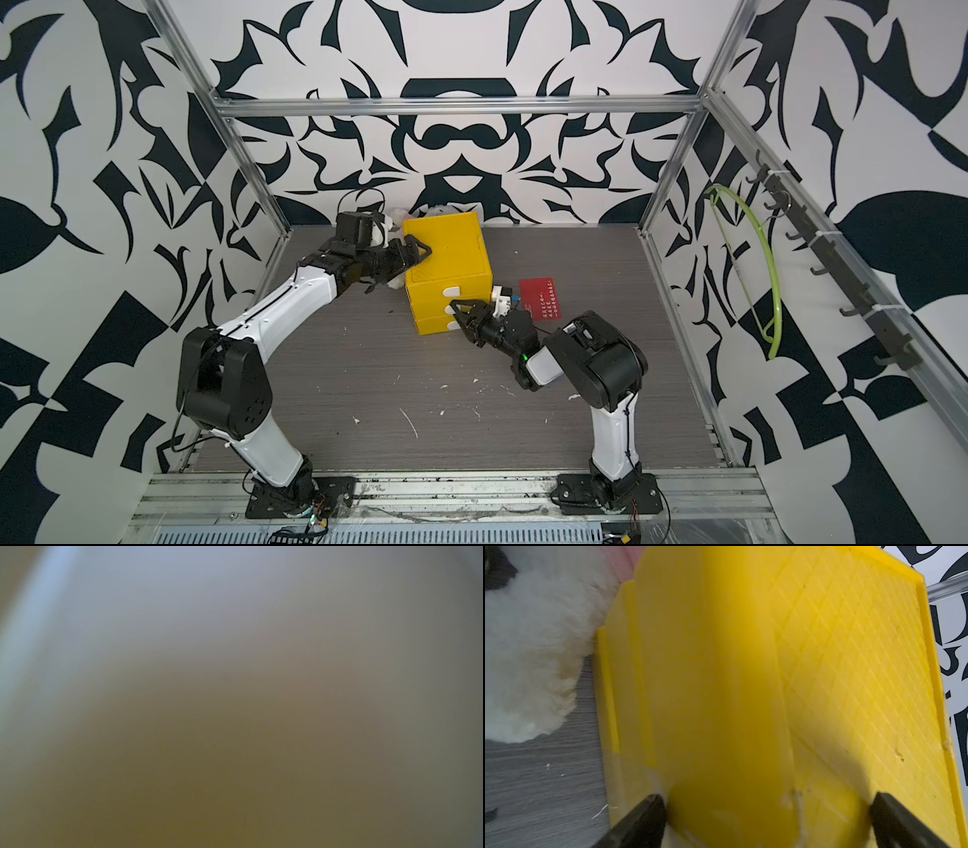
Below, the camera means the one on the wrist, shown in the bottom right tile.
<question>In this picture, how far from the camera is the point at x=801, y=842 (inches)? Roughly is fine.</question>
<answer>3 inches</answer>
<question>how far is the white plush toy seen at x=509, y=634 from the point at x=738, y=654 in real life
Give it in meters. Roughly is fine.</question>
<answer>0.16 meters</answer>
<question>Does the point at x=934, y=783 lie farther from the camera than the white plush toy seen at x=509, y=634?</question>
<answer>no</answer>
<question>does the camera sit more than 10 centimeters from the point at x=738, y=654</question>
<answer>no</answer>
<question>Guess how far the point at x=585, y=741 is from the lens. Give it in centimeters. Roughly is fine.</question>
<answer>24 centimeters</answer>
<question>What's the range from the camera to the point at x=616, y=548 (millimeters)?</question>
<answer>181 millimeters</answer>
